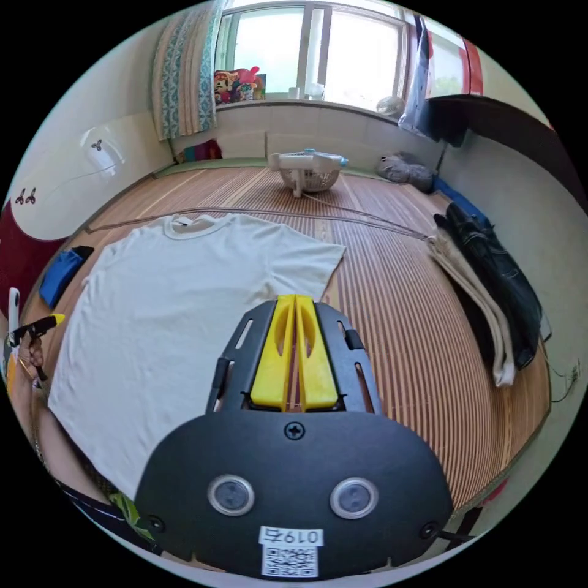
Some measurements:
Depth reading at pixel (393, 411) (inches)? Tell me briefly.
In camera coordinates, pixel (393, 411) has a depth of 7.4 in.
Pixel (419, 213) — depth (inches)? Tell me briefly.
From the lens, pixel (419, 213) is about 25.1 in away.
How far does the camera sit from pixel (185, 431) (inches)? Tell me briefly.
The estimated depth of pixel (185, 431) from the camera is 1.5 in.
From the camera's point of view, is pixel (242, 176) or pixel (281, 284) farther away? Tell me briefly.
Between pixel (281, 284) and pixel (242, 176), the more distant from the lens is pixel (242, 176).
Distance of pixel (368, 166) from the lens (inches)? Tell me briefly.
From the viewpoint of this photo, pixel (368, 166) is 44.3 in away.
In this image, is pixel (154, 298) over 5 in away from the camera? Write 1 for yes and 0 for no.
1
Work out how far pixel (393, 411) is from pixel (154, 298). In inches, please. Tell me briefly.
Measured in 3D, the distance from pixel (393, 411) to pixel (154, 298) is 18.1 in.
